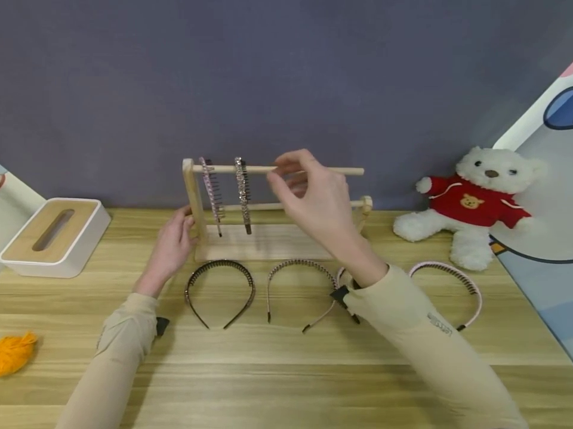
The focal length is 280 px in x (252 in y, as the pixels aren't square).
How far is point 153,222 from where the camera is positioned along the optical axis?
626 millimetres

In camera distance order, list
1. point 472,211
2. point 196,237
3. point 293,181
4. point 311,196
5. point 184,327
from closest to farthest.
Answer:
point 311,196 < point 293,181 < point 184,327 < point 196,237 < point 472,211

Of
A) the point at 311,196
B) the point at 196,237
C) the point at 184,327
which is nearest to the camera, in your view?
the point at 311,196

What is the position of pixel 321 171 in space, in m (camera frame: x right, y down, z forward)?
(0.037, -0.052, 0.310)

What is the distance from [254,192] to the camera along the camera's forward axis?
493 millimetres

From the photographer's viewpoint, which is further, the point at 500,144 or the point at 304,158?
the point at 500,144

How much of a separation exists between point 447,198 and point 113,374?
684 mm

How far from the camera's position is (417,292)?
31.6cm

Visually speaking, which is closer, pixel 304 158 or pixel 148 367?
pixel 304 158

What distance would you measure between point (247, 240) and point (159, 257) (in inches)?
8.31

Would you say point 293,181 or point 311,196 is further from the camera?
point 293,181

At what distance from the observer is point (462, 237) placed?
0.61 meters

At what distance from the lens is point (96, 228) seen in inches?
22.58

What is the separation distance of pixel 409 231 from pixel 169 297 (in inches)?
19.92

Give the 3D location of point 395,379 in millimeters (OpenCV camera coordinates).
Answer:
(163, 277, 438)

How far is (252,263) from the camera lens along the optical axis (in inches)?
21.53

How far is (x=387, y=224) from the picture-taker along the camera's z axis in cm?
66.8

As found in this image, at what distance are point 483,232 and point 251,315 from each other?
507 millimetres

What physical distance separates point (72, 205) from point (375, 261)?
0.60m

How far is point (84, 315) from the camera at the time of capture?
0.45 metres

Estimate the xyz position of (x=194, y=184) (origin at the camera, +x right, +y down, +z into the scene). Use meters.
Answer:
(-0.141, -0.051, 0.412)

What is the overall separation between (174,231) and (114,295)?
19.7cm

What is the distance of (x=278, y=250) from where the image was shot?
578 millimetres
